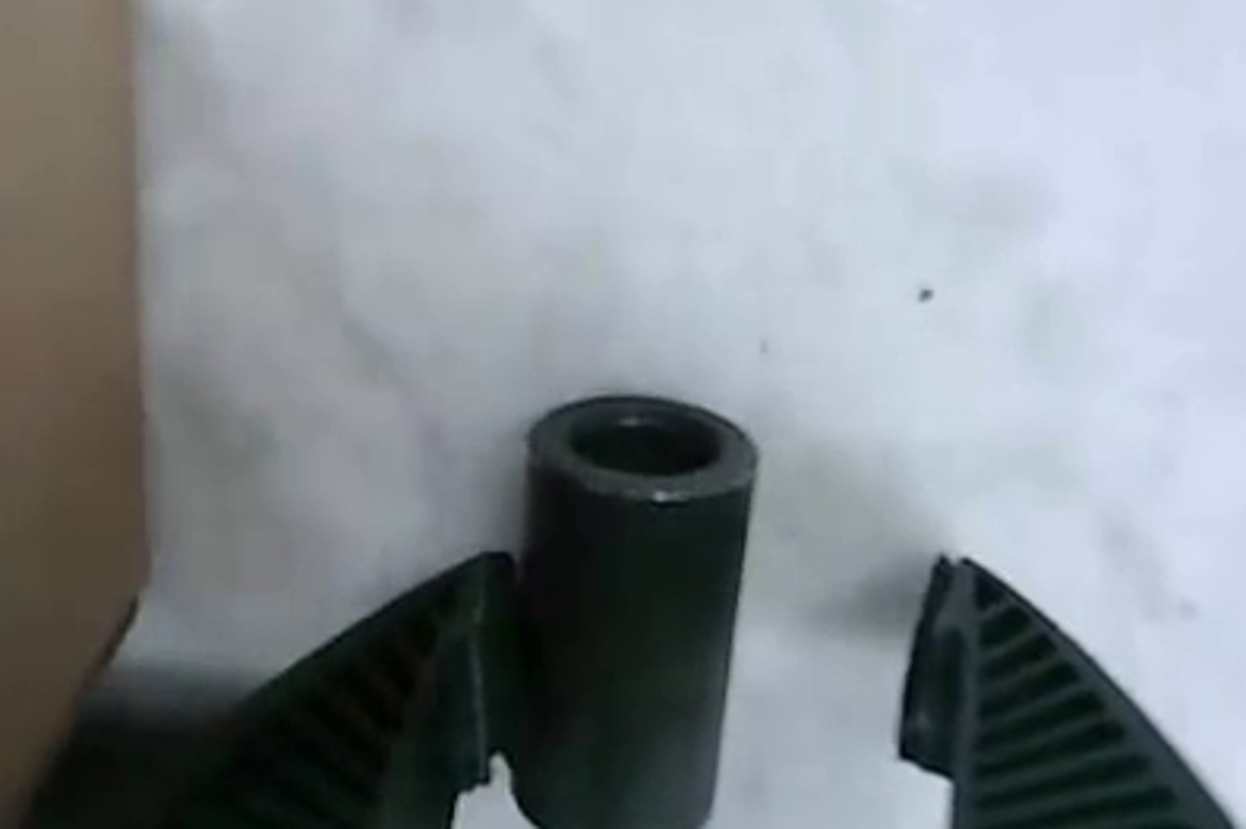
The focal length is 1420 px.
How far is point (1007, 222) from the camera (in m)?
0.115
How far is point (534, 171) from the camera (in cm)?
11.5
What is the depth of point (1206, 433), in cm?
12.2
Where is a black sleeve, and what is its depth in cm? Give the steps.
Position in the image: (632, 622)
Edges: (515, 611), (734, 640)
Size in the image = √((734 − 515)² + (640 − 611)²) = 221 px
Actual size ≈ 1.8 cm
Distance from the camera = focal length × actual size / size in the image = 1420 × 1.8 / 221 = 11.6 cm
